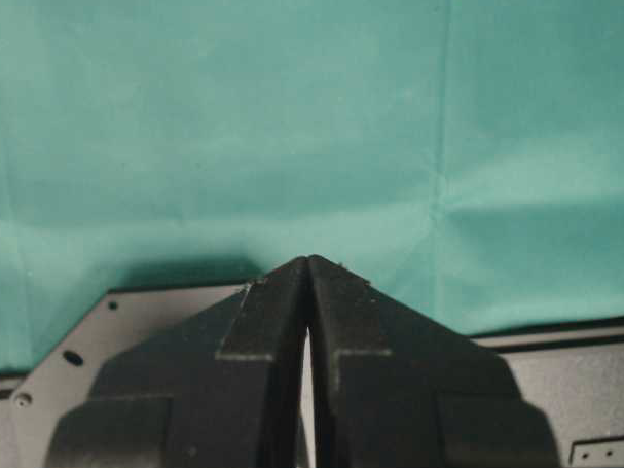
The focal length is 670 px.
Prompt: The surface at 472,118 is how far from the camera? [centimeters]
Response: 37.0 centimetres

Prompt: The surface at 293,220 is how far from the camera? [centimeters]
Response: 37.4 centimetres

Prompt: The surface at 411,45 is how far from the camera? [centimeters]
Response: 35.0 centimetres

Prompt: The surface at 468,81 is how far from the camera? [centimeters]
Response: 36.3 centimetres

Prompt: The surface at 211,78 is how far from the camera? [centimeters]
Response: 33.9 centimetres

